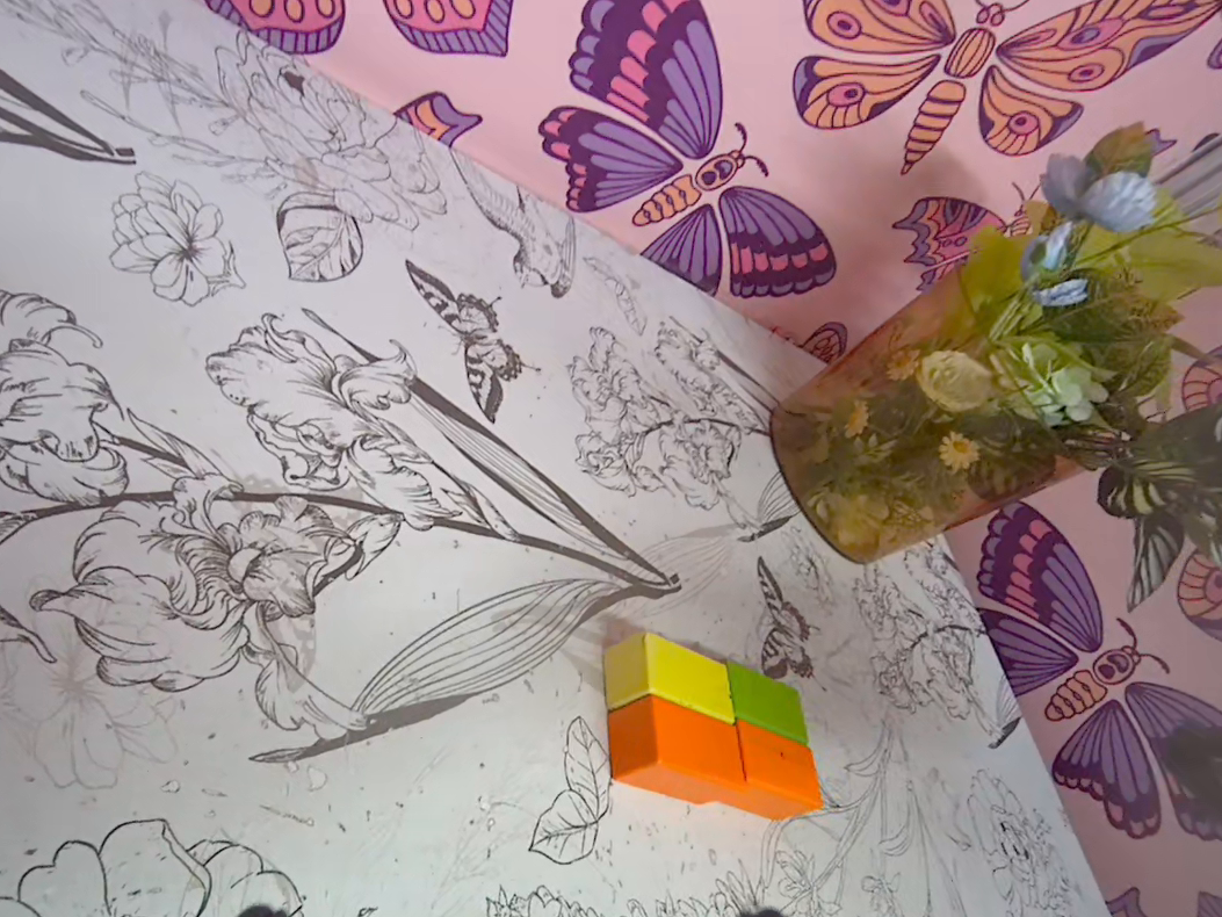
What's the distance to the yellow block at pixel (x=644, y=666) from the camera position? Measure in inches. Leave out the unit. 14.3
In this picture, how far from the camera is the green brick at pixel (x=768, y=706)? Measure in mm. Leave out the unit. 410
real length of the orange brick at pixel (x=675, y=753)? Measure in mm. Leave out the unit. 66
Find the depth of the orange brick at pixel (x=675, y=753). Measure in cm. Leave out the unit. 34.7
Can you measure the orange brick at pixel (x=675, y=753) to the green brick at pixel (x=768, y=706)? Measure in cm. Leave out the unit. 8.8
